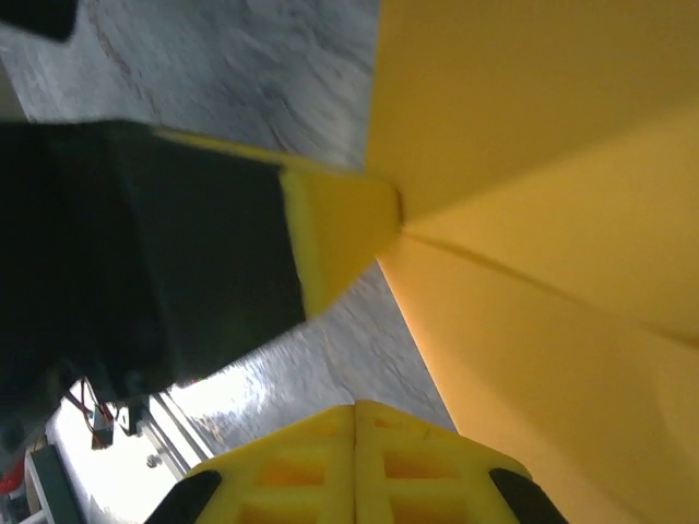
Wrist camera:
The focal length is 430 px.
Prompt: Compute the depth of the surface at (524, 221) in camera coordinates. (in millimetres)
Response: 96 mm

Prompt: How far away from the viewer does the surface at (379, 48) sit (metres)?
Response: 0.11 m

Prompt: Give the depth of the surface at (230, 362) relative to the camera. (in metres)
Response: 0.10 m

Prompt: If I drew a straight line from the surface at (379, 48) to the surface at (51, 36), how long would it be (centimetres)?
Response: 8 cm

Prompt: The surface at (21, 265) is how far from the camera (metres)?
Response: 0.08 m

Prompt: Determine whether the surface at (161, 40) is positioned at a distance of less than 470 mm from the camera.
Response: Yes

